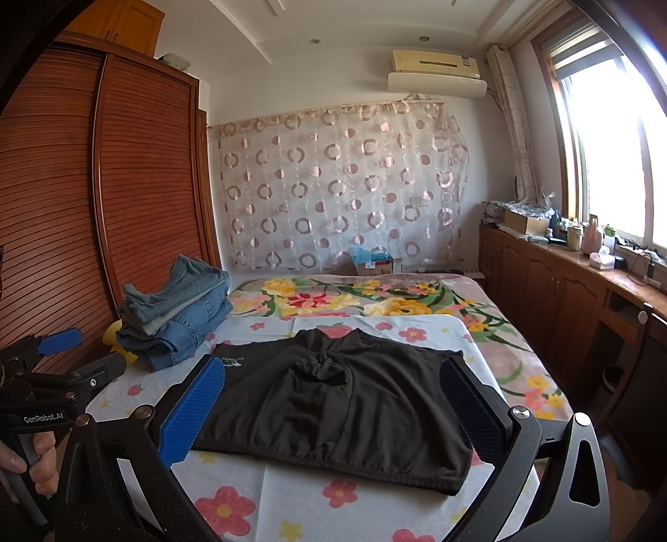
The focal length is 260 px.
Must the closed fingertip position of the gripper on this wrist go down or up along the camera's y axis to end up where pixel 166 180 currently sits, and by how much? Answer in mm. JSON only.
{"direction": "up", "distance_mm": 568}

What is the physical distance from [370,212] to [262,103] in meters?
1.581

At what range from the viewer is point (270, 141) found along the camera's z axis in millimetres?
2187

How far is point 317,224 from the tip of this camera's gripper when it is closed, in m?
2.384

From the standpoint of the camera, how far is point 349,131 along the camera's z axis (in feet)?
6.814

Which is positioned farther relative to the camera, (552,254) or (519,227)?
(519,227)

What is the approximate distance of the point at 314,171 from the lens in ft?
7.381

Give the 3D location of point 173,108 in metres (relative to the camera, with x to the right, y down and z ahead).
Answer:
(-0.860, -0.970, 0.966)

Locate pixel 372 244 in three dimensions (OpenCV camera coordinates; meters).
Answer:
(0.395, -0.396, 2.416)

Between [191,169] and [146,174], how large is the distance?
372mm

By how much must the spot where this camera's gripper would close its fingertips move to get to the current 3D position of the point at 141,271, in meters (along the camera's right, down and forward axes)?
(-0.837, -0.100, 0.794)

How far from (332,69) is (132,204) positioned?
2220mm

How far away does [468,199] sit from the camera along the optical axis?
2.134 meters

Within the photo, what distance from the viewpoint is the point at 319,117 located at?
206.0 centimetres

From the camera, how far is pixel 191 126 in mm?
1154

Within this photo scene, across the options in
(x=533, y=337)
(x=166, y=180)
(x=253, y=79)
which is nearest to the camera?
(x=166, y=180)

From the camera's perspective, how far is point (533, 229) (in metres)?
1.437

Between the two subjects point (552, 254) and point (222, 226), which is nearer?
point (552, 254)

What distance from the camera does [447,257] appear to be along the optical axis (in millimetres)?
2335

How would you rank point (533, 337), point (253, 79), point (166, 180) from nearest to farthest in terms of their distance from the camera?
point (166, 180), point (533, 337), point (253, 79)

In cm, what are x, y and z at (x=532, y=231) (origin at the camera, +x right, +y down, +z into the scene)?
(147.0, -39.7, 144.1)

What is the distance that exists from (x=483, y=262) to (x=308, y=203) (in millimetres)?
1771

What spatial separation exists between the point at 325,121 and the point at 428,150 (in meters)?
0.987

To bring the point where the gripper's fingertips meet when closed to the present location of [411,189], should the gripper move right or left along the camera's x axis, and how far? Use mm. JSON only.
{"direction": "right", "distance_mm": 734}

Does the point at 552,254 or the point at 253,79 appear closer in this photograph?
the point at 552,254

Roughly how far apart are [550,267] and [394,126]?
69.35 inches

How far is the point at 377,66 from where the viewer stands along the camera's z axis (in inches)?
70.94
